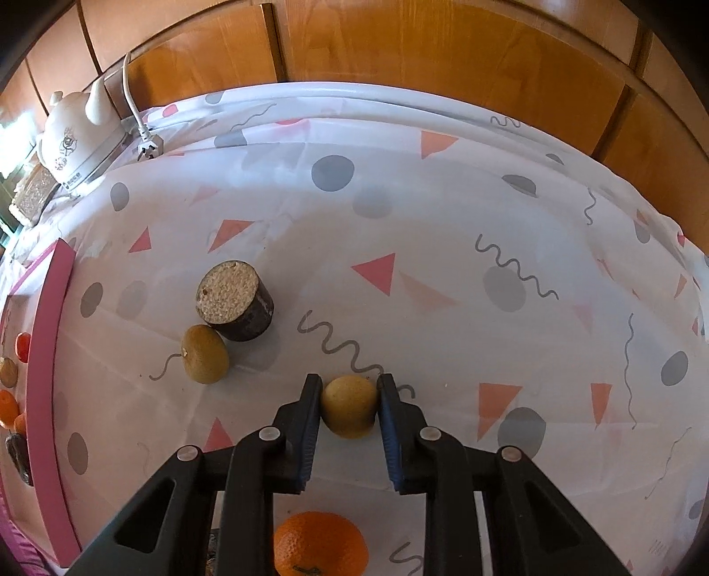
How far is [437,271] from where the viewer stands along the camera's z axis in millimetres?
151

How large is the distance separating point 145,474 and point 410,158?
0.26 m

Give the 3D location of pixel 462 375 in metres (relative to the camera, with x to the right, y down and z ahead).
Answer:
(0.057, 0.033, 0.126)

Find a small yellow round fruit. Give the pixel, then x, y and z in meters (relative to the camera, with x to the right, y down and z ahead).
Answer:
(349,410), at (0.000, 0.039, 0.101)

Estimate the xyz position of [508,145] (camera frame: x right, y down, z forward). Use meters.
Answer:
(0.148, -0.152, 0.188)

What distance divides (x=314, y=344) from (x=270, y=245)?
0.233ft

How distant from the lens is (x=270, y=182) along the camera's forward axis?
183mm

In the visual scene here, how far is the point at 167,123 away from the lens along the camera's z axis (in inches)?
10.43

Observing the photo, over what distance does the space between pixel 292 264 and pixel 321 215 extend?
1.61 inches

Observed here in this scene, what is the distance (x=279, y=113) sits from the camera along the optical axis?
8.66 inches

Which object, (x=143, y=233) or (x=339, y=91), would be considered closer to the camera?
(x=143, y=233)

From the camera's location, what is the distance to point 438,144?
0.510ft

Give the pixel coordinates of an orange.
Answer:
[320, 544]

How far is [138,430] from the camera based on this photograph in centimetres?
11.1

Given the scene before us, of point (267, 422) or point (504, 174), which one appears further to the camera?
point (504, 174)

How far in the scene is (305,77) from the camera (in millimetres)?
230

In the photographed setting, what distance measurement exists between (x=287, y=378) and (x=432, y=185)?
15.3 centimetres

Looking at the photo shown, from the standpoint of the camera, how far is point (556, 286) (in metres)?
0.14

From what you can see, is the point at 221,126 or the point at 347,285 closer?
the point at 347,285
